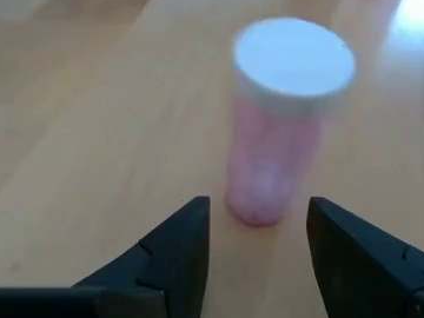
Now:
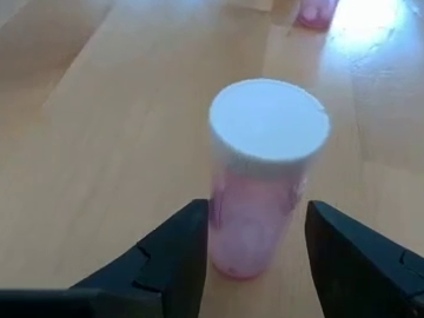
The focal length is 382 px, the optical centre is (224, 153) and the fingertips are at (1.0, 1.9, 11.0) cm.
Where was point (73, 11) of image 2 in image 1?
out of view
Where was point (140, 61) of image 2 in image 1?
[213, 6]
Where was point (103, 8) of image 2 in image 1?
out of view
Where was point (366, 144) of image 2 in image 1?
out of view
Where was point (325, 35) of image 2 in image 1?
out of view
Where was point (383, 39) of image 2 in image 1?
out of view
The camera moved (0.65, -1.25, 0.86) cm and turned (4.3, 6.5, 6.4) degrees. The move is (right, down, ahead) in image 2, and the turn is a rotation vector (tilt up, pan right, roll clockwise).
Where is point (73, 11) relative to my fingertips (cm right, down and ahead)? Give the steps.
Match in image 1: out of view, so can't triangulate
Depth by eye ≈ 22.2 cm
Right of the camera = (x - centre x) * depth / focal length = (73 - 224) * 22.2 / 382 = -8.8 cm
Down from the camera = (y - centre y) * depth / focal length = (11 - 153) * 22.2 / 382 = -8.3 cm
Offset = (right, down, depth) - fingertips = (-8.8, -8.3, 22.2) - (1.0, 1.9, 11.0) = (-9.8, -10.2, 11.2) cm
If I closed now, would that point be between the fingertips? no
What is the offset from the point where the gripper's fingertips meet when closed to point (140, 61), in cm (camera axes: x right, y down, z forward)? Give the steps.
Match in image 1: (213, 6)
Lens distortion: small
Corrected for the turn = (213, 6) rotated by (-4.3, -6.5, -6.4) degrees = (156, 41)
Parallax in y = 41 - 61 = -20 px
Pixels from centre = 41 - 153 = -112 px
Depth = (focal length * move down - pixels from centre * move ahead) / parallax = (382 * (-1.25) - (-112) * 0.86) / (-20) = (-477.5 - (-96.32)) / (-20) = -381.18 / (-20) = 19.1 cm
Right of the camera = (x - centre x) * depth / focal length = (140 - 224) * 19.1 / 382 = -4.2 cm
Down from the camera = (y - centre y) * depth / focal length = (61 - 153) * 19.1 / 382 = -4.6 cm
Offset = (right, down, depth) - fingertips = (-4.2, -4.6, 19.1) - (1.0, 1.9, 11.0) = (-5.2, -6.5, 8.1) cm
If I closed now, would that point be between the fingertips? no
